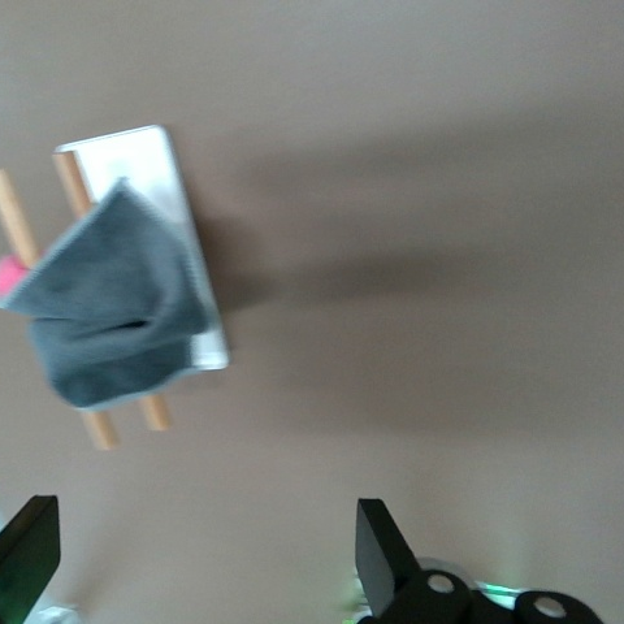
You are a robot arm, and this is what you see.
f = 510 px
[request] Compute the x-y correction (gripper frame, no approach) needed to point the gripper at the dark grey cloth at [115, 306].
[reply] Left: 3.1 in, up: 2.1 in
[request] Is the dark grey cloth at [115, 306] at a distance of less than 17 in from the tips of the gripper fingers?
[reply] Yes
